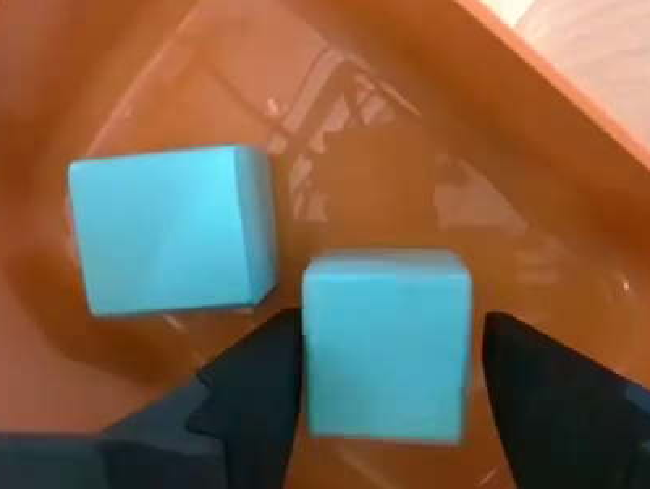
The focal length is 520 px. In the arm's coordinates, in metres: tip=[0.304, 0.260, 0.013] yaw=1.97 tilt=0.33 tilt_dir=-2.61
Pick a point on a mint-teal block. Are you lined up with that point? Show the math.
Mint-teal block: at (385, 344)
Where the gripper would land: (397, 334)
Offset right in the picture ≈ -0.003 m
Offset up in the picture ≈ 0.000 m
Picture right, in the arm's axes = (cos(yaw), sin(yaw)) = (cos(1.97), sin(1.97)) = (-0.389, 0.921)
Picture up, in the arm's axes = (-sin(yaw), cos(yaw)) = (-0.921, -0.389)
Move = offset right × picture right + offset up × picture up = -0.003 × (-0.389, 0.921) + 0.000 × (-0.921, -0.389) = (0.001, -0.003) m
Goal = tip + move = (0.304, 0.260) + (0.001, -0.003) = (0.305, 0.257) m
Distance to move = √(0.001² + (-0.003)²) = 0.003 m
Lined up (within 0.02 m)? 0.003 < 0.02, so yes
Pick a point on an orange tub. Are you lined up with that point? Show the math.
Orange tub: at (21, 93)
Where the gripper would land: (397, 334)
Offset right in the picture ≈ -0.079 m
Offset up in the picture ≈ 0.051 m
Picture right, in the arm's axes = (cos(yaw), sin(yaw)) = (cos(1.97), sin(1.97)) = (-0.389, 0.921)
Picture up, in the arm's axes = (-sin(yaw), cos(yaw)) = (-0.921, -0.389)
Move = offset right × picture right + offset up × picture up = -0.079 × (-0.389, 0.921) + 0.051 × (-0.921, -0.389) = (-0.016, -0.093) m
Goal = tip + move = (0.304, 0.260) + (-0.016, -0.093) = (0.288, 0.167) m
Distance to move = √((-0.016)² + (-0.093)²) = 0.094 m
Lined up (within 0.02 m)? 0.094 ≥ 0.02, so no
